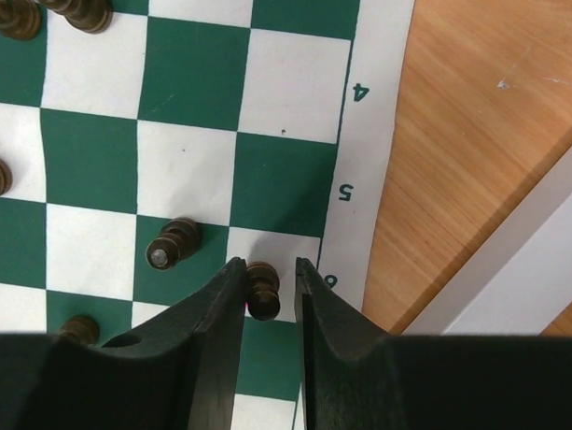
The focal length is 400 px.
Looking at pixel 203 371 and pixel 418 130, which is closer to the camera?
pixel 203 371

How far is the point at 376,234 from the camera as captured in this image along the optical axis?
158mm

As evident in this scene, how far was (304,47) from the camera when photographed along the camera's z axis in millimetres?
142

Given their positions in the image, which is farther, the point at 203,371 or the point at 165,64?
the point at 165,64

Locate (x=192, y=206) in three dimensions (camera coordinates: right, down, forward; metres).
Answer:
(-0.036, -0.003, 0.156)

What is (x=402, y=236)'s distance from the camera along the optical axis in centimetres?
15.8

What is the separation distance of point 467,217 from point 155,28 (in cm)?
13.5

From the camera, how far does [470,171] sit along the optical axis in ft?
0.496

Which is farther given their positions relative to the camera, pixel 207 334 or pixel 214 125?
pixel 214 125

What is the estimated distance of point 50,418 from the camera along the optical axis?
33 millimetres

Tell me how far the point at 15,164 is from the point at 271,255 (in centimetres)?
10.6

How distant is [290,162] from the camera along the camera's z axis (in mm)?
151

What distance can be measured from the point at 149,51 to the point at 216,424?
12.4 centimetres

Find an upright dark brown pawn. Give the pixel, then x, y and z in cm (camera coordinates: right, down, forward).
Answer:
[264, 290], at (-0.7, 2.6, 13.7)

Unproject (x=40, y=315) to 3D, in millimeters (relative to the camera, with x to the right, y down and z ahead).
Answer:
(-104, 43, 169)

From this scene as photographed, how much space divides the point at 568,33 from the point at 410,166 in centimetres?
7.1

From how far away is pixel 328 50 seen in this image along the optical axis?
0.467 ft

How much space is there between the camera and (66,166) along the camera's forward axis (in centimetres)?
15.5
